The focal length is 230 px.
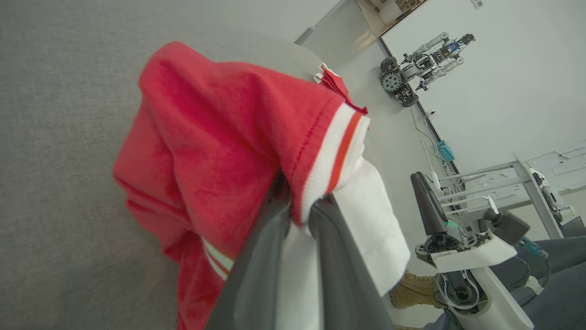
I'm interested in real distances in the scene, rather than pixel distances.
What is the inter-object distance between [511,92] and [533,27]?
2.370ft

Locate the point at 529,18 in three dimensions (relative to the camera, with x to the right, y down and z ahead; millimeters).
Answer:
(2627, -1558, 2293)

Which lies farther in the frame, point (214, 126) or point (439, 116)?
point (439, 116)

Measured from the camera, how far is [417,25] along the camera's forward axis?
295.1 centimetres

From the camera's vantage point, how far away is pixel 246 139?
0.10 m

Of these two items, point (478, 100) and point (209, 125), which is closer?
point (209, 125)

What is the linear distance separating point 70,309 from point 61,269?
2.6 cm

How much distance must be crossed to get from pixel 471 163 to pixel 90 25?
3.79m

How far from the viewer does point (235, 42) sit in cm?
36.3

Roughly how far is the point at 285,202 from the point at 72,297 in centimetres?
16.3

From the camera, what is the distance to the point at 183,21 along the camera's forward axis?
0.30 meters

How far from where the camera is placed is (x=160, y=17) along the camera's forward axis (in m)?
0.28

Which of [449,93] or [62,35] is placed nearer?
[62,35]

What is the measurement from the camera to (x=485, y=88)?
8.709 ft

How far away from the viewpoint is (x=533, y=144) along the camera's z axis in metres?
2.56

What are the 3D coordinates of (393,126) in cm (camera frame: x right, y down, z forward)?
(106.3, -33.3, 237.3)

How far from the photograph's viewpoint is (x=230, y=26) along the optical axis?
0.38 m
